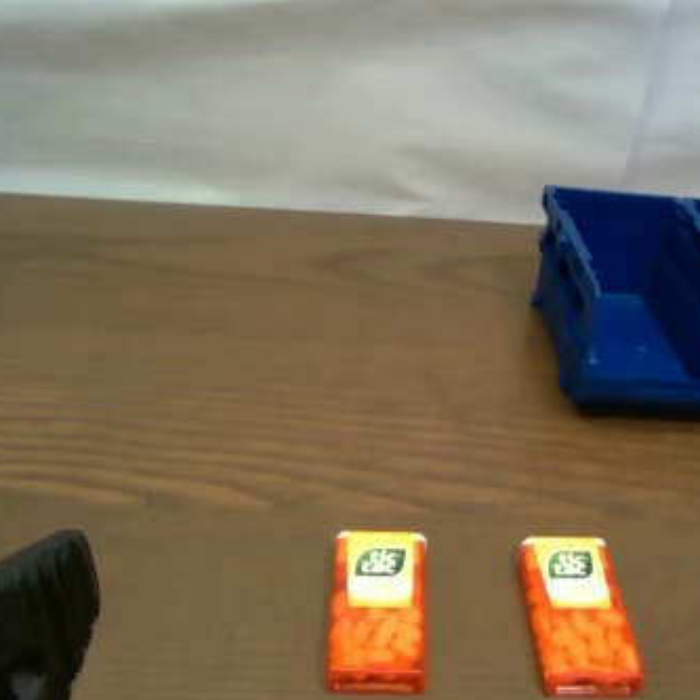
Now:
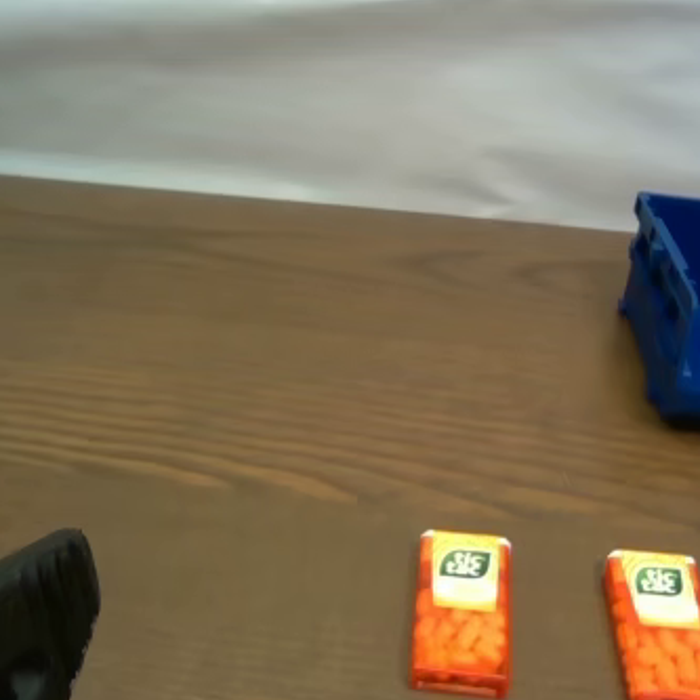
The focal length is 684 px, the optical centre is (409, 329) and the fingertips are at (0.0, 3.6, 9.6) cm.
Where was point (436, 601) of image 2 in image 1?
[352, 602]
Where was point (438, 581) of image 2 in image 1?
[353, 581]
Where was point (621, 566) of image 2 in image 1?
[534, 553]
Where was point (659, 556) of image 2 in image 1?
[570, 540]
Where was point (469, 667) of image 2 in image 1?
[386, 665]
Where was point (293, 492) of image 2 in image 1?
[205, 503]
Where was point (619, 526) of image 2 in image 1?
[533, 514]
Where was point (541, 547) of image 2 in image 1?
[457, 540]
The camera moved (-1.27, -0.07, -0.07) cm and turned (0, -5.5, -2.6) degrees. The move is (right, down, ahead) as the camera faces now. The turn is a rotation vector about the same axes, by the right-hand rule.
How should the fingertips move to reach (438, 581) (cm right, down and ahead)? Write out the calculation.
Match in image 1: (353, 581)
Lens distortion: small
Corrected for the turn = (353, 581) rotated by (0, 5.5, 2.6) degrees = (407, 579)
Disparity in x = 407 − 438 = -31 px
Pixels from centre = 407 − 409 = -2 px
Depth = (focal length × move right − pixels from centre × move ahead) ÷ disparity = (684 × (-1.27) − (-2) × (-0.07)) ÷ (-31) = (-868.68 − 0.14) ÷ (-31) = -868.82 ÷ (-31) = 28.0 cm
Right of the camera = (x − centre x) × depth ÷ focal length = (438 − 409) × 28.0 ÷ 684 = 1.2 cm
Down from the camera = (y − centre y) × depth ÷ focal length = (581 − 329) × 28.0 ÷ 684 = 10.3 cm
Offset = (right, down, depth) − fingertips = (1.2, 10.3, 28.0) − (0.0, 3.6, 9.6) = (1.2, 6.7, 18.4) cm
Is that point where the fingertips would close? no
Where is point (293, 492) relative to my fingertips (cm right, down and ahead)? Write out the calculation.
Match in image 1: (205, 503)
Lens distortion: small
Corrected for the turn = (205, 503) rotated by (0, 5.5, 2.6) degrees = (267, 491)
Disparity in x = 267 − 293 = -26 px
Pixels from centre = 267 − 409 = -142 px
Depth = (focal length × move right − pixels from centre × move ahead) ÷ disparity = (684 × (-1.27) − (-142) × (-0.07)) ÷ (-26) = (-868.68 − 9.94) ÷ (-26) = -878.62 ÷ (-26) = 33.8 cm
Right of the camera = (x − centre x) × depth ÷ focal length = (293 − 409) × 33.8 ÷ 684 = -5.7 cm
Down from the camera = (y − centre y) × depth ÷ focal length = (492 − 329) × 33.8 ÷ 684 = 8.1 cm
Offset = (right, down, depth) − fingertips = (-5.7, 8.1, 33.8) − (0.0, 3.6, 9.6) = (-5.7, 4.5, 24.2) cm
Is that point where the fingertips would close? no
